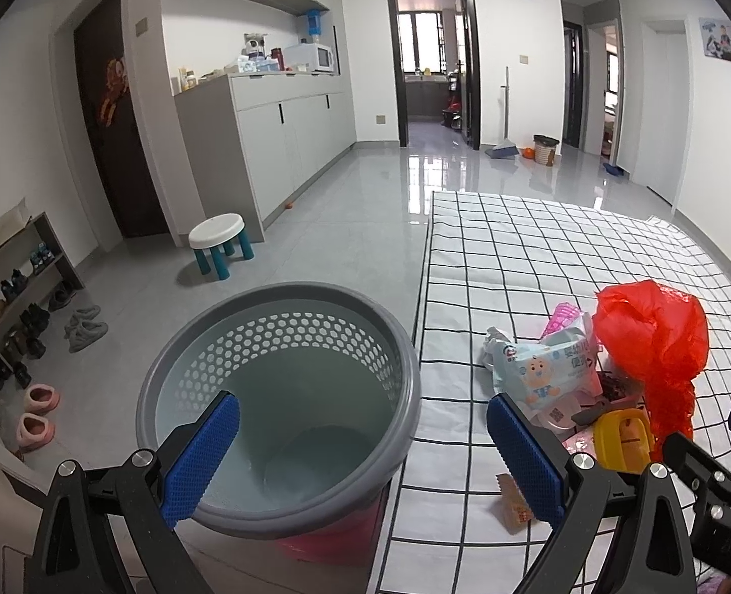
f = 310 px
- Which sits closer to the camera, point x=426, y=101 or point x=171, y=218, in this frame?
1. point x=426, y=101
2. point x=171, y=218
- 2. point x=171, y=218
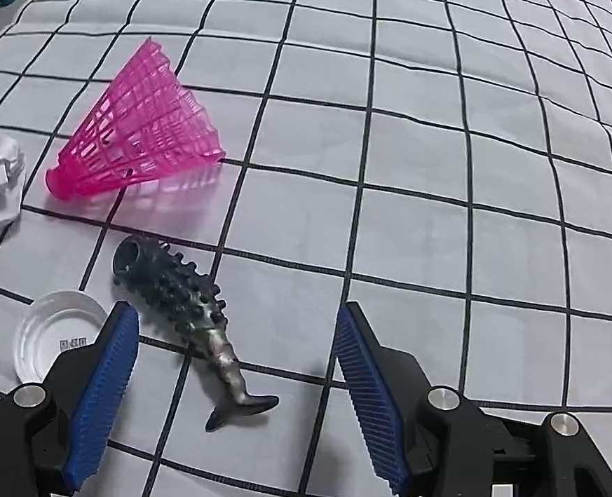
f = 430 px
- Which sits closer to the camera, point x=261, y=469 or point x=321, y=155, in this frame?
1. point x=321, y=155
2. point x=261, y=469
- 2. point x=261, y=469
